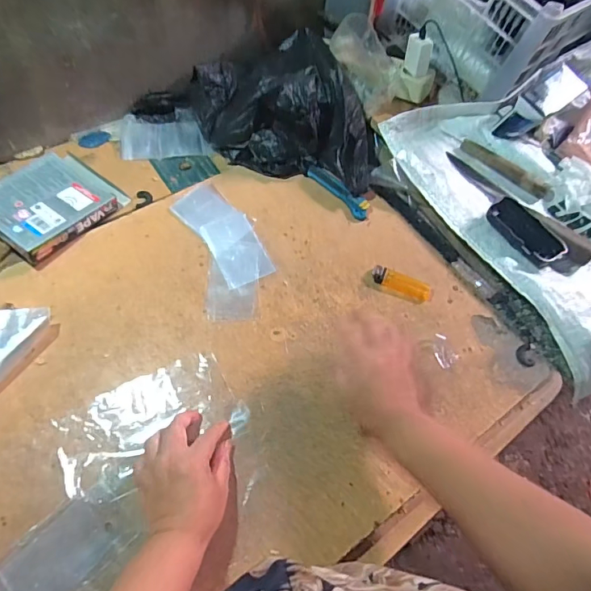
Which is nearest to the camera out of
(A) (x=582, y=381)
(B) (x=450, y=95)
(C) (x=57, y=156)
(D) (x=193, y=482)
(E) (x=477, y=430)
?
(D) (x=193, y=482)

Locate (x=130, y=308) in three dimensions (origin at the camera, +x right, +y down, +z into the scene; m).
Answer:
(-0.209, 0.015, 0.578)

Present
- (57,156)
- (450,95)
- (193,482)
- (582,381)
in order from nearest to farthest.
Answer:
(193,482) → (582,381) → (57,156) → (450,95)

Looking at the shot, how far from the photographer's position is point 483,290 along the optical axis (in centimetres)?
64.3

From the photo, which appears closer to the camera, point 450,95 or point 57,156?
point 57,156

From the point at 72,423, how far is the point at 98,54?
19.50 inches

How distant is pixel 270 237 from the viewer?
0.642 metres

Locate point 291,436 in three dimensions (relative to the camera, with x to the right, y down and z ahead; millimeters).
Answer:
(-4, 155, 512)

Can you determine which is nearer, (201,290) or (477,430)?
(477,430)

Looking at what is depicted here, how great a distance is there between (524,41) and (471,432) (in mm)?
540

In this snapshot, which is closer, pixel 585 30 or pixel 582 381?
pixel 582 381

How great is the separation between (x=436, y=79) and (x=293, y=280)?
0.460m

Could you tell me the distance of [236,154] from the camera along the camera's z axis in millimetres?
702

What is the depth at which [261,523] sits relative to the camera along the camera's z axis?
0.470 metres

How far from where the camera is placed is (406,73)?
72.0cm

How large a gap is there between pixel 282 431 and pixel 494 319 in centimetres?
31.4

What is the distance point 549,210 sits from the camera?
2.193ft

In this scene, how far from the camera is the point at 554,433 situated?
1.386 metres

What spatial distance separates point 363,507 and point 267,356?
194mm

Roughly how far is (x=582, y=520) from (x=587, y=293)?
1.107ft

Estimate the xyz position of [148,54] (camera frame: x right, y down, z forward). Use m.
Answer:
(-0.221, -0.364, 0.665)

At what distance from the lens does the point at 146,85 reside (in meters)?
0.704

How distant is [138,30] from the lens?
629 mm
